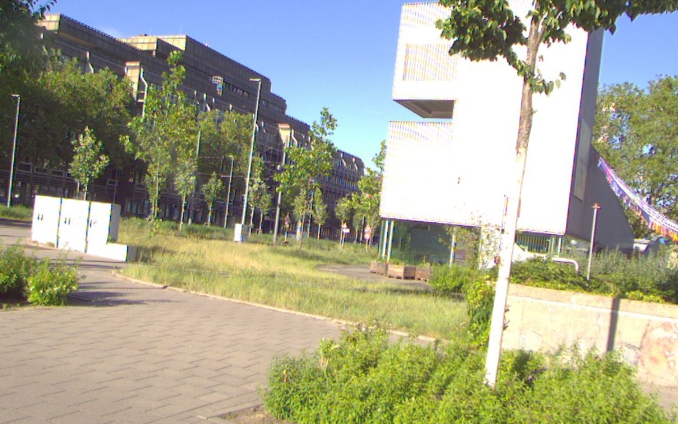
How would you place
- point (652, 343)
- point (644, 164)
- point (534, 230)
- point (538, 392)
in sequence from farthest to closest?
point (644, 164)
point (534, 230)
point (652, 343)
point (538, 392)

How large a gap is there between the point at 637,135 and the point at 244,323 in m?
69.9

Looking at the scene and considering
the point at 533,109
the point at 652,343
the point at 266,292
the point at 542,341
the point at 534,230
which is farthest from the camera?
the point at 534,230

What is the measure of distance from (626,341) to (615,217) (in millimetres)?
42637

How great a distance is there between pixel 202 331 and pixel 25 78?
4.17 metres

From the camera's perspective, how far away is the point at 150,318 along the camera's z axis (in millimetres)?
8423

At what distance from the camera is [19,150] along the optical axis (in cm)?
6860

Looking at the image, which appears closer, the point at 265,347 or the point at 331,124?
the point at 265,347

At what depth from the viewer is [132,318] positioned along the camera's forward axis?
8.28 meters

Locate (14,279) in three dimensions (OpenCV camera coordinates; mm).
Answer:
(-4143, 822, 8471)

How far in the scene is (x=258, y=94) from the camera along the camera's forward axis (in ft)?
118

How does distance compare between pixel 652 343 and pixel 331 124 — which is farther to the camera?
pixel 331 124

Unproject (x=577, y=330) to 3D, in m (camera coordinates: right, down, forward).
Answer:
(2.99, 1.44, 8.56)

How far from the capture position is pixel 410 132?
35.7 meters

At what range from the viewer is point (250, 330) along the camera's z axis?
27.6 feet

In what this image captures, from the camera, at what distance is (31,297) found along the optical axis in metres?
8.60

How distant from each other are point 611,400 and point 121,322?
18.0 feet

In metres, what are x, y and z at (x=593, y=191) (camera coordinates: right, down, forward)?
(13.88, -1.04, 37.74)

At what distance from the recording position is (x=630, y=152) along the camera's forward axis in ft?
236

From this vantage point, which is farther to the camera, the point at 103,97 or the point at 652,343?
the point at 103,97

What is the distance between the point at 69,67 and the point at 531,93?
73788 mm

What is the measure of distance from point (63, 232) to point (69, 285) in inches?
464

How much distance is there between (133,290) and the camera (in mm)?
10954
